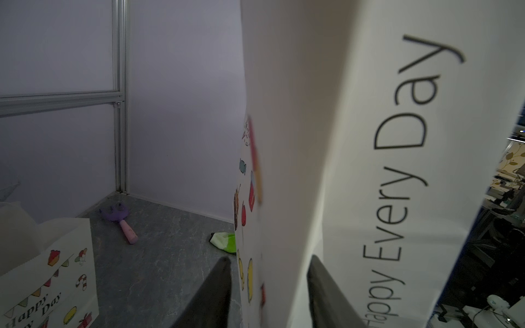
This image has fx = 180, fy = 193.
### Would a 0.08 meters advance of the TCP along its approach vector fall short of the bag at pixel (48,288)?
Yes.

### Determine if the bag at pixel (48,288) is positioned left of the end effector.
Yes.

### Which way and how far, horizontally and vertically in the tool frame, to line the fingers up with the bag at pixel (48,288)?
Left: 0.350 meters and down: 0.217 meters.

